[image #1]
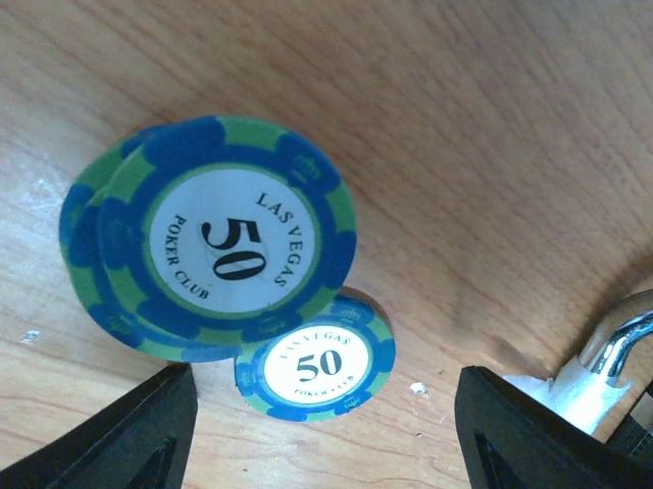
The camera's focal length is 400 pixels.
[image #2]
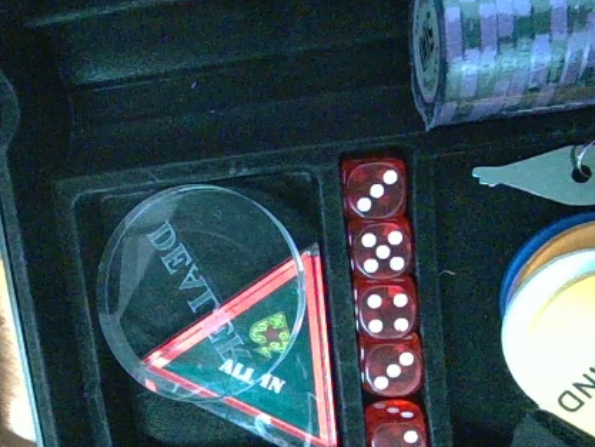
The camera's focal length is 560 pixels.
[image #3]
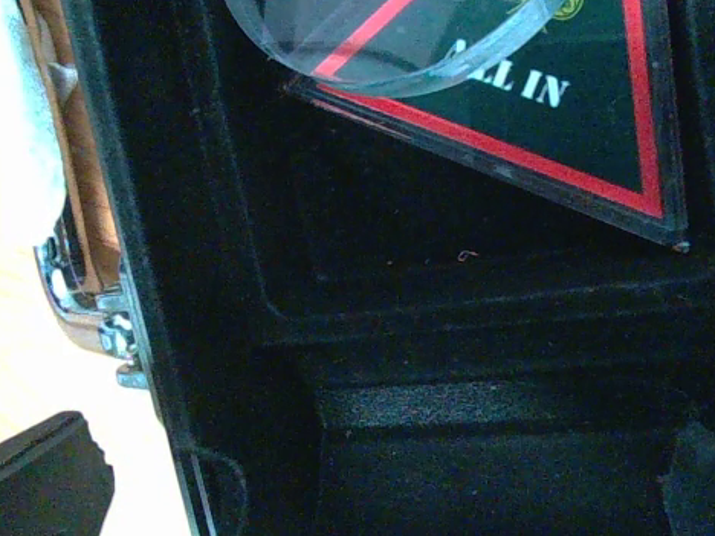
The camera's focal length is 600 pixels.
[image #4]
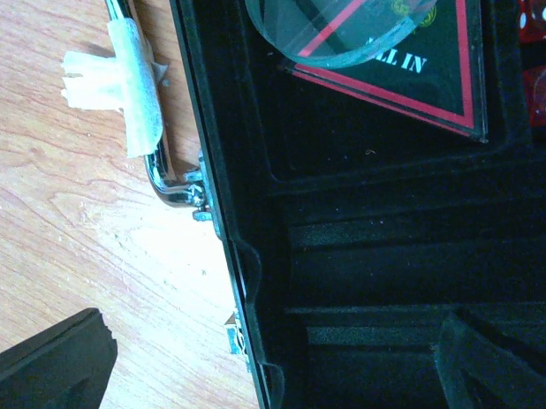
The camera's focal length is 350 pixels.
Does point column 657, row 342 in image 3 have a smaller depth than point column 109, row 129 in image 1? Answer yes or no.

No.

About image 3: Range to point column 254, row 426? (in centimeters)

10.3 centimetres.

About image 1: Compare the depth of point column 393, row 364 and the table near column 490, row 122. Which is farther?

Point column 393, row 364.

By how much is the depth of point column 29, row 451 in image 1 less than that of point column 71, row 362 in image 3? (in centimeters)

5.0 centimetres.

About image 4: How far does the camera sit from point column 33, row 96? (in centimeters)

16.9 centimetres.

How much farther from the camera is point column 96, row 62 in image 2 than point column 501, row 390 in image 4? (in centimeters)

9.1 centimetres.

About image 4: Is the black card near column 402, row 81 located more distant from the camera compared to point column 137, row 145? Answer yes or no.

No.

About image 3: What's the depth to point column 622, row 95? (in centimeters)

8.9 centimetres.

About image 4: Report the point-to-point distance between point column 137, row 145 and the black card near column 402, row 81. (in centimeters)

10.2 centimetres.

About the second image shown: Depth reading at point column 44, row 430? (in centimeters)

14.2 centimetres.

